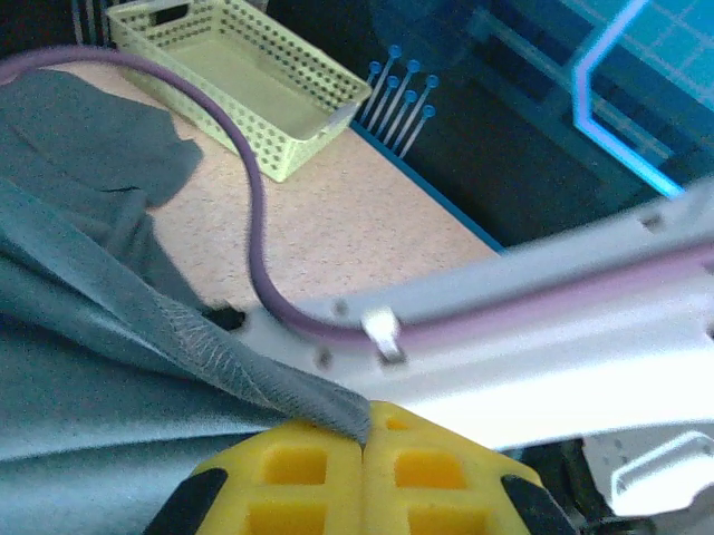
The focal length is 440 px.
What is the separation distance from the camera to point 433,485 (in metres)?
0.07

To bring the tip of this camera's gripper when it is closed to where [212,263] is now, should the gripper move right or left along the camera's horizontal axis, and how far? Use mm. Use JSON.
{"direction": "left", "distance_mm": 157}

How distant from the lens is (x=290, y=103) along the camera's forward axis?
677 mm

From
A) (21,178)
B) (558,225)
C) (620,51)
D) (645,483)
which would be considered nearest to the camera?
(645,483)

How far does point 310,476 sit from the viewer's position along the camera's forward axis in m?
0.07

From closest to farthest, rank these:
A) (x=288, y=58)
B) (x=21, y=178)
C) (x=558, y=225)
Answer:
(x=21, y=178), (x=558, y=225), (x=288, y=58)

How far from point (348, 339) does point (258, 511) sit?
0.08m

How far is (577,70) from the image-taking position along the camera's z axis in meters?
0.51

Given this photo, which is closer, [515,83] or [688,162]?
[688,162]

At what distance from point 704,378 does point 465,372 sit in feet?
0.19

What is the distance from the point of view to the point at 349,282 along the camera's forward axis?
522mm

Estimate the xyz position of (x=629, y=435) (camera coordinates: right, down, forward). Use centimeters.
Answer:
(18.0, 11.1, 28.4)

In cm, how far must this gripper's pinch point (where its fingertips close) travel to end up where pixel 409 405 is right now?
3.2

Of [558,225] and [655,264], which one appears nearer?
[655,264]

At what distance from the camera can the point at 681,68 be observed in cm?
45.8

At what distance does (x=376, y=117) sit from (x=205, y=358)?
685 millimetres

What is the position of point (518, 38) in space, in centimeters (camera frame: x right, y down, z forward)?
(20.0, -28.4, 53.4)

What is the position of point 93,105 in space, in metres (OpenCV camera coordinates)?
(-0.308, -0.189, 0.502)

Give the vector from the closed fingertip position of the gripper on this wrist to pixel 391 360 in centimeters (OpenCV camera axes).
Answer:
(0.9, -0.6, 3.7)

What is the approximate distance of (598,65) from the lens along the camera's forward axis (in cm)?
49.9

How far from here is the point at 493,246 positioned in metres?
0.67

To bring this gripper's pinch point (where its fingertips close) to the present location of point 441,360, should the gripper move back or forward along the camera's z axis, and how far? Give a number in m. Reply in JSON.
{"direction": "forward", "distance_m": 0.032}

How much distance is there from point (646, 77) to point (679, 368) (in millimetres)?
505

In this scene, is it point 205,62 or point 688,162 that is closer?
point 688,162

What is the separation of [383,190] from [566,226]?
0.27m

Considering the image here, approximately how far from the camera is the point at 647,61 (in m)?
0.47

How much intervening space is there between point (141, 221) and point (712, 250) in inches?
18.73
